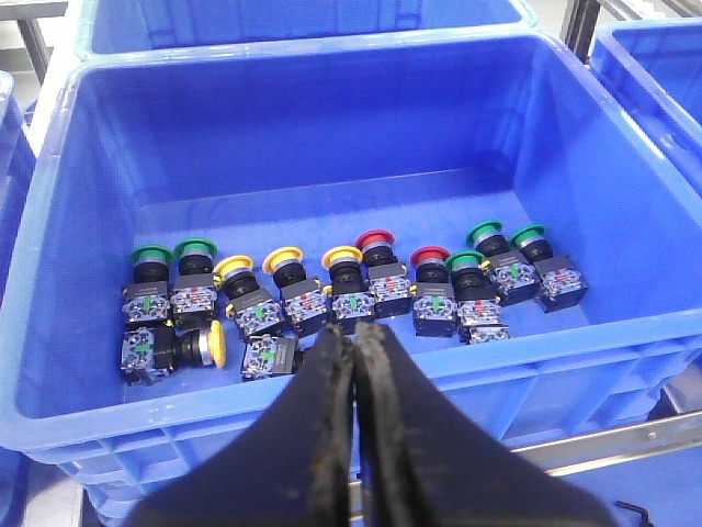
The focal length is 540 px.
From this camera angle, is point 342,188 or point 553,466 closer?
point 553,466

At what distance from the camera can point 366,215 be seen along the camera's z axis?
22.19 inches

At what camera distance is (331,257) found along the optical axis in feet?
1.626

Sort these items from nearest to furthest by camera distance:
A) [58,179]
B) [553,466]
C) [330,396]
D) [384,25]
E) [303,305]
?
[330,396] → [58,179] → [553,466] → [303,305] → [384,25]

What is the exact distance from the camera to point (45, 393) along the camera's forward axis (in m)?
0.291

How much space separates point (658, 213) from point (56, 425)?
1.273 ft

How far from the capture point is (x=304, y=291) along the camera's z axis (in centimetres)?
46.4

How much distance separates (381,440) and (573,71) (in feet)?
1.489

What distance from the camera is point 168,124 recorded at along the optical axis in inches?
19.48

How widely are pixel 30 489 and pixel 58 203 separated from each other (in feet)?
0.641

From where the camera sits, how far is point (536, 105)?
52.1 centimetres

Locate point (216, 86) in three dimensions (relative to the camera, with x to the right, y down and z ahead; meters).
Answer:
(-0.119, -0.134, 0.474)

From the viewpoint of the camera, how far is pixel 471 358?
279 mm

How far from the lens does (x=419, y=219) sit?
562 mm

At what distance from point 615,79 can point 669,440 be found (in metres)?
0.303

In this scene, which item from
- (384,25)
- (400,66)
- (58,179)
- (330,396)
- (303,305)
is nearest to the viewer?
(330,396)

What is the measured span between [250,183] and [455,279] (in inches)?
9.33

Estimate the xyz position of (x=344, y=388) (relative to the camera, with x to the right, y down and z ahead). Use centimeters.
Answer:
(-0.1, 2.8, 10.2)

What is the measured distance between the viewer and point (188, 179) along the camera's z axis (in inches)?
21.57

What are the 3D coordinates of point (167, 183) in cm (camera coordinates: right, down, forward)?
(-18.7, -5.6, 54.7)

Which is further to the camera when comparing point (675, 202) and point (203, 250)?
point (203, 250)

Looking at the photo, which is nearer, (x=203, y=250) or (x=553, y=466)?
(x=553, y=466)

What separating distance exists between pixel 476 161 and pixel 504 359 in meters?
0.367
